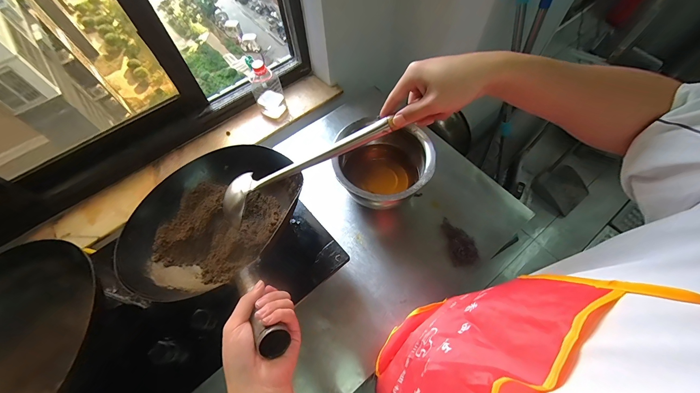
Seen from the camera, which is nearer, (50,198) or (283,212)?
(283,212)

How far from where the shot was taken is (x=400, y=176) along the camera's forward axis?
88.7 centimetres

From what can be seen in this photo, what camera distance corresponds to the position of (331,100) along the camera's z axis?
1.15m

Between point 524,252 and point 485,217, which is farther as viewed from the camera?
point 524,252

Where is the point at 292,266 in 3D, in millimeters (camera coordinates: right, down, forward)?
(-134, 163, 690)

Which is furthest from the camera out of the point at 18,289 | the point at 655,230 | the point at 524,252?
the point at 524,252

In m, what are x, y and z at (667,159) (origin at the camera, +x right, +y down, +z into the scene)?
(0.312, -0.036, 0.293)

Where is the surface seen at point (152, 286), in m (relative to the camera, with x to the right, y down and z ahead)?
(-0.353, 0.161, 0.533)

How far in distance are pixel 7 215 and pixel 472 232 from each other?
1405mm

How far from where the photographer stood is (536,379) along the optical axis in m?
0.23

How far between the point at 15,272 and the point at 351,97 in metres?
1.06

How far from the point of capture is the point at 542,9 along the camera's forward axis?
2.672ft

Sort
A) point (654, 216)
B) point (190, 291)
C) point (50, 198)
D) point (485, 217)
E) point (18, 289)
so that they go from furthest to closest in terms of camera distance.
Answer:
point (50, 198)
point (485, 217)
point (18, 289)
point (190, 291)
point (654, 216)

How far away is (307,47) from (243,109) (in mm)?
332

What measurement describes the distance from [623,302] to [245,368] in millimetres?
332

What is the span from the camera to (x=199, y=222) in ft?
2.12

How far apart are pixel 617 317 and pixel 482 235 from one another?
0.61 meters

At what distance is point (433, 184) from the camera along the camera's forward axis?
881 mm

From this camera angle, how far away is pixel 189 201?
0.68 m

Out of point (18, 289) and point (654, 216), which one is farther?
point (18, 289)

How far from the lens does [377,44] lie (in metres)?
1.02

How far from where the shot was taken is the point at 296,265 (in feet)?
2.27

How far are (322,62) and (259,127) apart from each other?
0.34m
